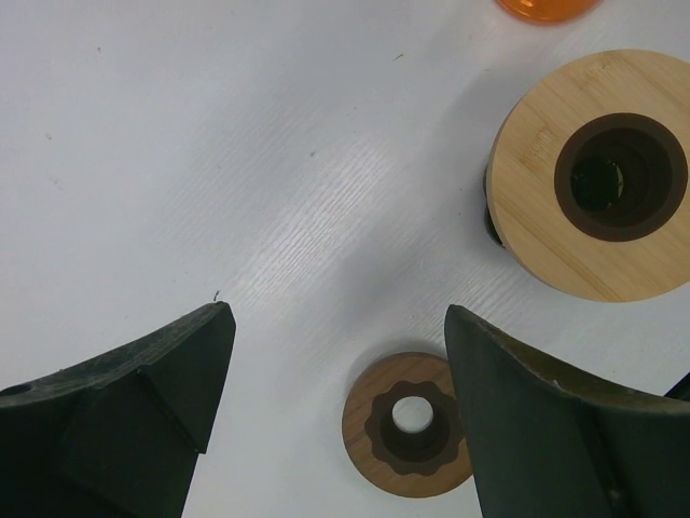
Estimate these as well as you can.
Please report the left/right offset of the round wooden collar at pixel 615,107 from the gripper. Give it in cm. Answer in a sentence. The off-center distance of the round wooden collar at pixel 615,107 from the gripper centerline is 12.9 centimetres to the right.
Along the line the hand is pointing, how far ahead of the fingertips does the round wooden collar at pixel 615,107 lie in cm? Answer in a sentence. The fingertips would come level with the round wooden collar at pixel 615,107 after a forward move of 10.2 centimetres.
